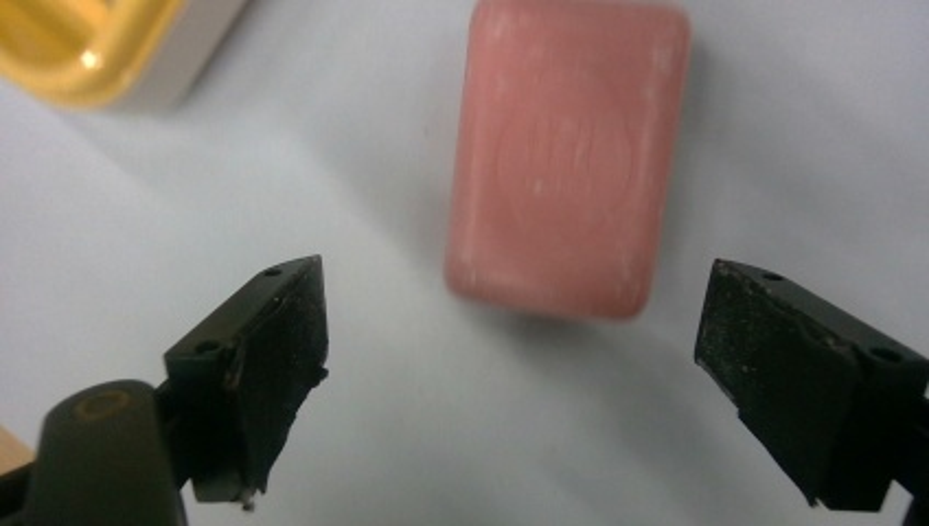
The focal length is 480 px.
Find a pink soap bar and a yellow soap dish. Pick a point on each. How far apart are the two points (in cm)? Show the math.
Pink soap bar: pixel (568, 154), depth ≈ 11.3 cm
Yellow soap dish: pixel (104, 42), depth ≈ 11.2 cm
Difference in the image plane ≈ 11.3 cm
Depth difference = 11.3 − 11.2 = 0.1 cm
Straight-line distance = √(difference in the image plane² + depth difference²) = √(11.3² + 0.1²) = 11.3 cm
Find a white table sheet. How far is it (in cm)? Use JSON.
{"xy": [362, 437], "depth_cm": 16.2}
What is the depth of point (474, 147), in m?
0.118
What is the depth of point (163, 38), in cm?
11.5
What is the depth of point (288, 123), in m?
0.149
